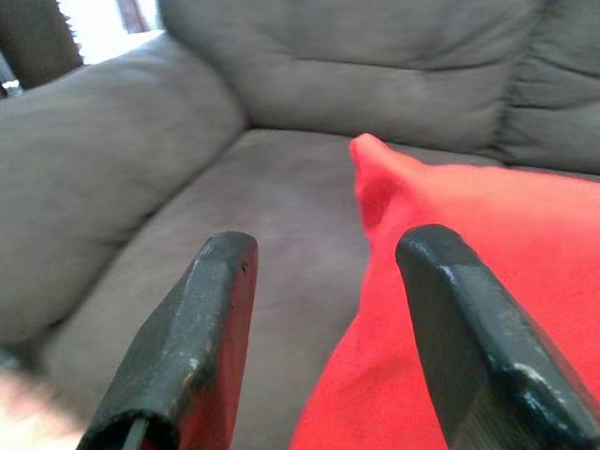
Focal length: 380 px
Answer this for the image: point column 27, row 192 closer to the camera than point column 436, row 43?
yep
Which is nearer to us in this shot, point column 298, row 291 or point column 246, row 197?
In this photo, of point column 298, row 291 and point column 246, row 197, the one closer to the camera is point column 298, row 291.
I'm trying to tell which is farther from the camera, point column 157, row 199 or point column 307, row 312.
Between point column 157, row 199 and point column 307, row 312, the object deeper in the scene is point column 157, row 199.
